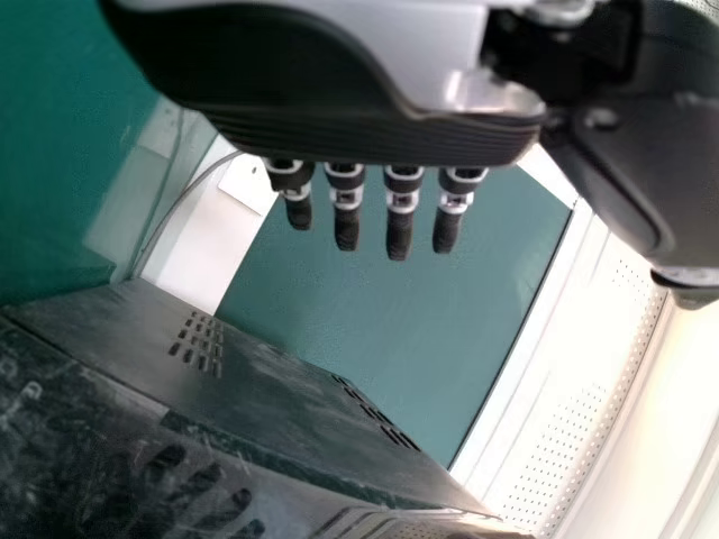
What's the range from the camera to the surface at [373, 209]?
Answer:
The depth is 0.631 meters.
